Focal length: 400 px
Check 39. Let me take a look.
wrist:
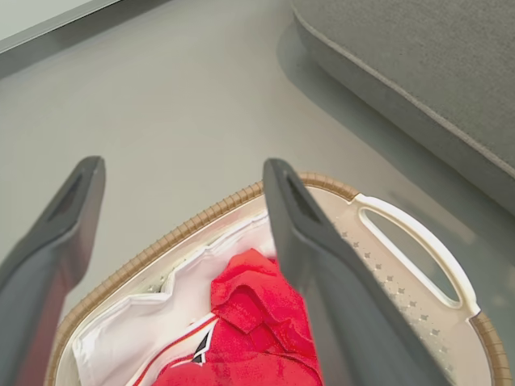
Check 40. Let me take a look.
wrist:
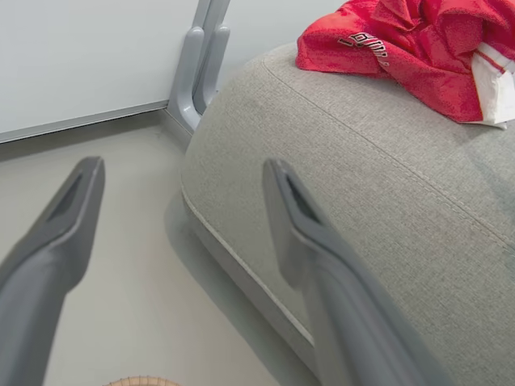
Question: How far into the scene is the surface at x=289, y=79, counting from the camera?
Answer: 437 mm

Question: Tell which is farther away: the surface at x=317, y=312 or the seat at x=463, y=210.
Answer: the seat at x=463, y=210

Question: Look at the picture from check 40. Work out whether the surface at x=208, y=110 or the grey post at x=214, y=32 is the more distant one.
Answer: the grey post at x=214, y=32

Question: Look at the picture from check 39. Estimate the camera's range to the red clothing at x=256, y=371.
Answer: 325 mm

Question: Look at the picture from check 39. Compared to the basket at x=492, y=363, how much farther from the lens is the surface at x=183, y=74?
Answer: 276 mm

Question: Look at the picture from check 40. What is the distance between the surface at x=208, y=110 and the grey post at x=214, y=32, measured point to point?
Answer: 298 mm

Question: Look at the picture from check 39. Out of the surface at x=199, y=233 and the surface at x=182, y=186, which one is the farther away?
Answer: the surface at x=182, y=186

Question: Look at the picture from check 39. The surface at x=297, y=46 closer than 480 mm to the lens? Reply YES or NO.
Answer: NO

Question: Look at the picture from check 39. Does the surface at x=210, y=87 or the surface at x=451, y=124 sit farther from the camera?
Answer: the surface at x=210, y=87

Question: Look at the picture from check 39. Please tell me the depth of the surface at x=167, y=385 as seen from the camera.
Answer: 271 mm

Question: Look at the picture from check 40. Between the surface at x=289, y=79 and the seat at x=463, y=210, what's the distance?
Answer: 203 mm

